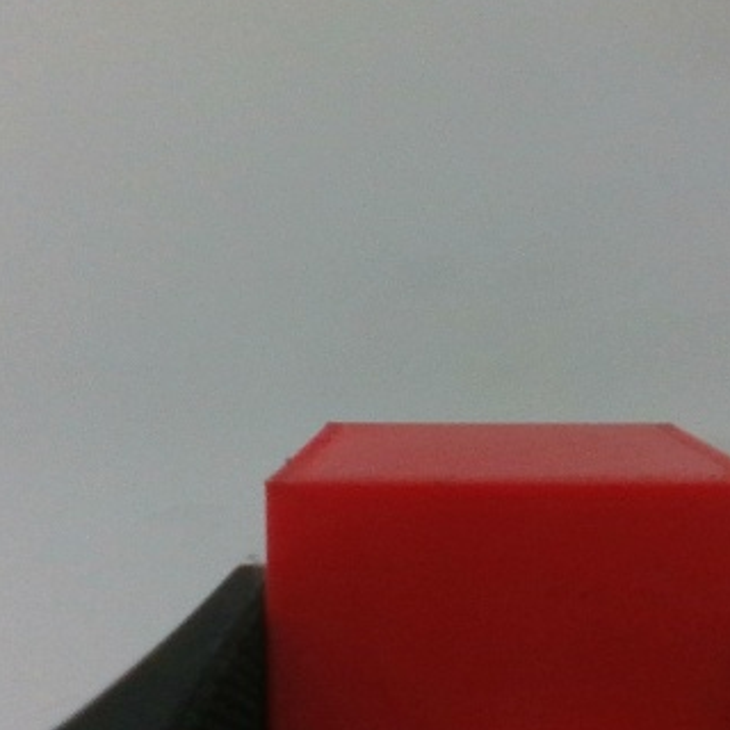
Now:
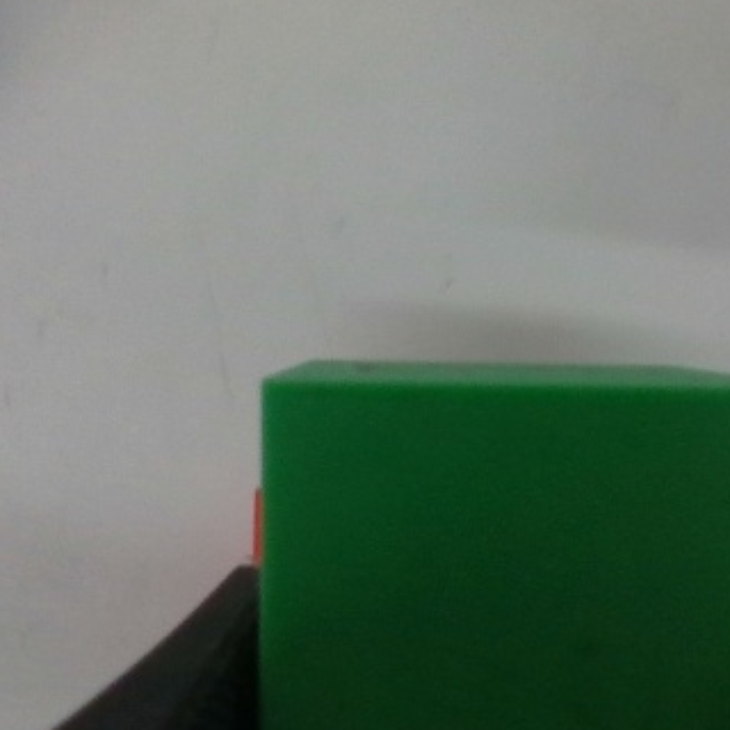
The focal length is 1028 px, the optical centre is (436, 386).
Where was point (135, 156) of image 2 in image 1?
out of view
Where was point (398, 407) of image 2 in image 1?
moved
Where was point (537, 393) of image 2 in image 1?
moved
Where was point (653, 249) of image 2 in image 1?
hidden
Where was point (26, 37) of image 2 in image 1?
out of view
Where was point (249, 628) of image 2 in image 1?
on the gripper
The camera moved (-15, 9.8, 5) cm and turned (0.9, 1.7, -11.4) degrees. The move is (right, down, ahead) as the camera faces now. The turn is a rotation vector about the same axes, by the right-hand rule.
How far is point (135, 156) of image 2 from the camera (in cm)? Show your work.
Match in image 1: out of view, so can't triangulate
Depth: about 25.0 cm
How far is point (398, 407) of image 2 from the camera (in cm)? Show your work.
Match in image 1: it moved, so can't triangulate
Depth: about 9.8 cm
